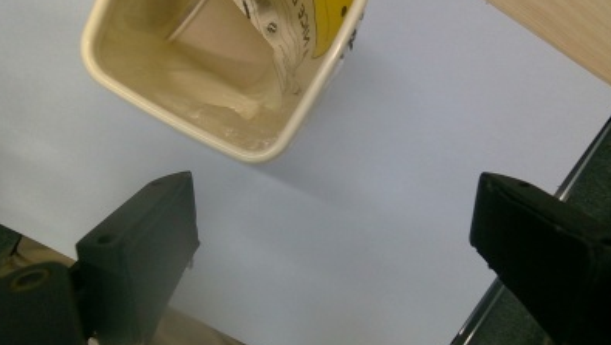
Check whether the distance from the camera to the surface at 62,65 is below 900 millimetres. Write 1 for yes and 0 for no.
1
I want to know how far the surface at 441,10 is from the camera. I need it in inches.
The camera is 14.4 inches from the surface at 441,10.
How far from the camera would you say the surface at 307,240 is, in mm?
Somewhere near 405 millimetres.
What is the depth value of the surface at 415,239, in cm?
41.1 centimetres from the camera.
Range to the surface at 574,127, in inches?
15.7 inches.
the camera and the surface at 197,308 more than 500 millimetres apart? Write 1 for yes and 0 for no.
0
